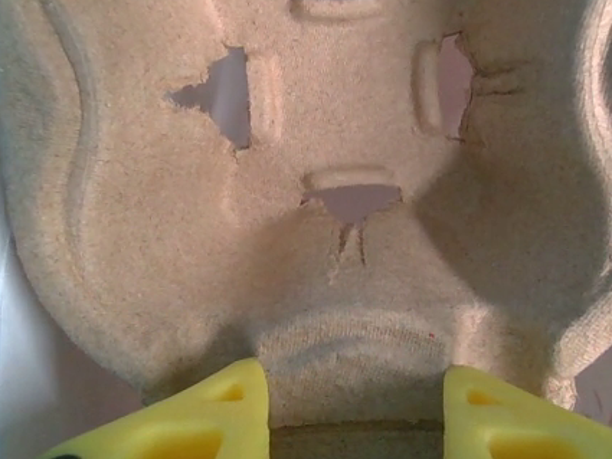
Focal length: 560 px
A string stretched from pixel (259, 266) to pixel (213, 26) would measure 2 inches.
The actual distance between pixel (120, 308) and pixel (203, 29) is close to 2 inches.
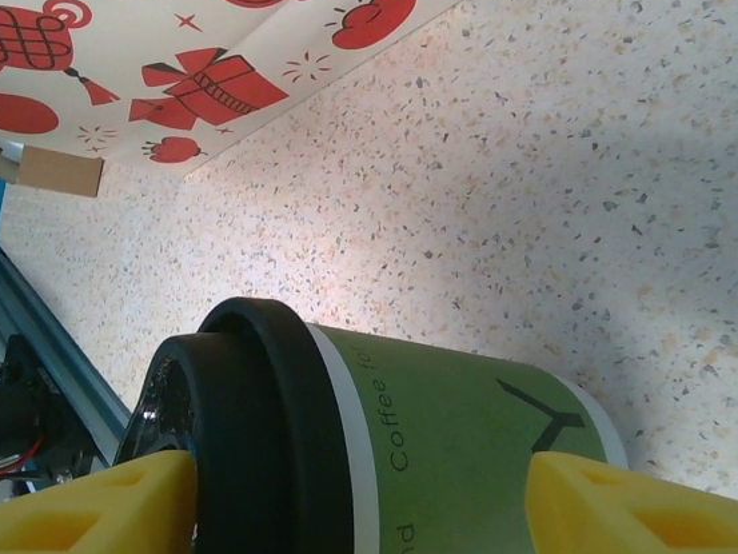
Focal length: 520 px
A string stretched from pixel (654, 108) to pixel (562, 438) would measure 4 inches.
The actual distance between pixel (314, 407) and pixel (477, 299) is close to 5 inches.
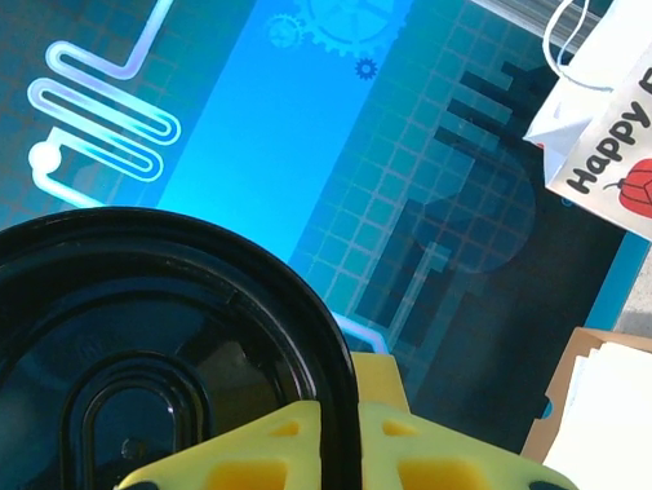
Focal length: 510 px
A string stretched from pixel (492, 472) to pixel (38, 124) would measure 29 inches.
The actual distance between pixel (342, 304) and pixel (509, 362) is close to 10 inches.
